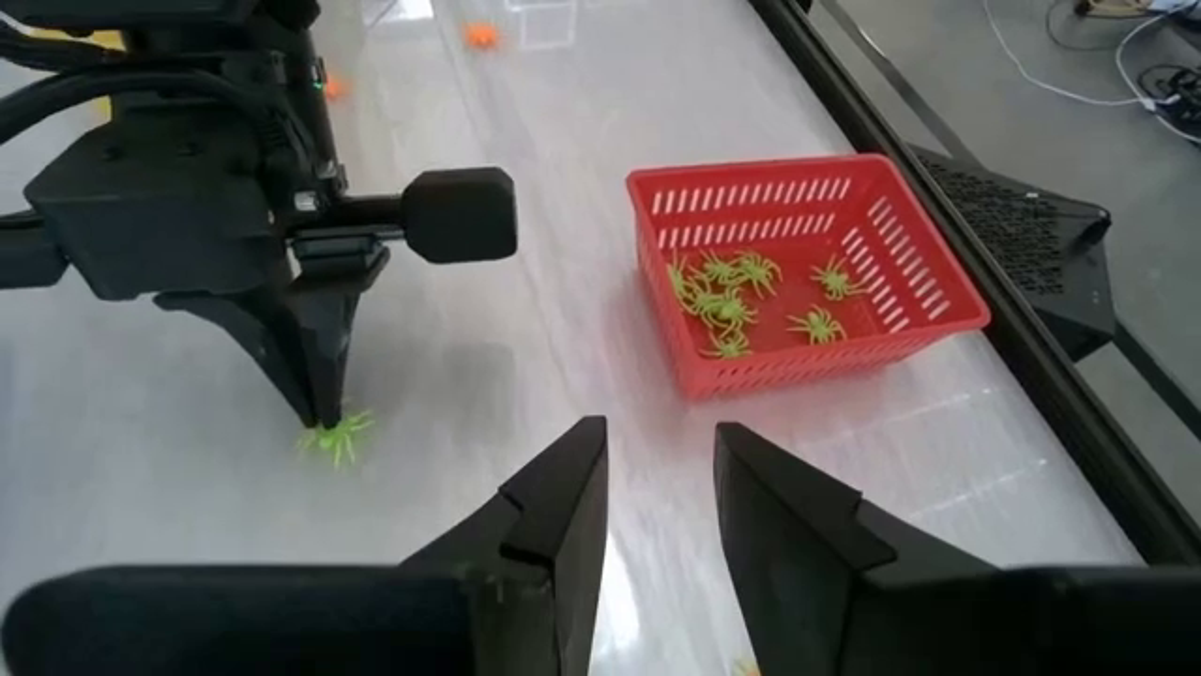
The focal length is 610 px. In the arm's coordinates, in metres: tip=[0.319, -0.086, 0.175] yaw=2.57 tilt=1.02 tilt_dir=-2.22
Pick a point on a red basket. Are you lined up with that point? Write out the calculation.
Red basket: at (807, 263)
Where the gripper would land if it went straight down: (591, 636)
Gap right in the image ~ 0.121 m
Gap up in the image ~ 0.199 m
Image right, in the arm's axes = (cos(yaw), sin(yaw)) = (cos(2.57), sin(2.57)) = (-0.841, 0.541)
Image up, in the arm's axes = (-sin(yaw), cos(yaw)) = (-0.541, -0.841)
Move = gap right * image right + gap up * image up = 0.121 * (-0.841, 0.541) + 0.199 * (-0.541, -0.841) = (-0.209, -0.102) m
New position = tip + move = (0.319, -0.086) + (-0.209, -0.102) = (0.110, -0.188) m
Distance to move = sqrt((-0.209)**2 + (-0.102)**2) = 0.233 m
Lined up (within 0.02 m)? 0.233 >= 0.02, so no
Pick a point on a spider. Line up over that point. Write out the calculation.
Spider: at (340, 442)
Where the gripper would land if it went straight down: (591, 636)
Gap right in the image ~ -0.113 m
Gap up in the image ~ 0.074 m
Image right, in the arm's axes = (cos(yaw), sin(yaw)) = (cos(2.57), sin(2.57)) = (-0.841, 0.541)
Image up, in the arm's axes = (-sin(yaw), cos(yaw)) = (-0.541, -0.841)
Move = gap right * image right + gap up * image up = -0.113 * (-0.841, 0.541) + 0.074 * (-0.541, -0.841) = (0.055, -0.123) m
New position = tip + move = (0.319, -0.086) + (0.055, -0.123) = (0.374, -0.209) m
Distance to move = sqrt(0.055**2 + (-0.123)**2) = 0.135 m
Lined up before the move (within 0.02 m)? 0.135 >= 0.02, so no
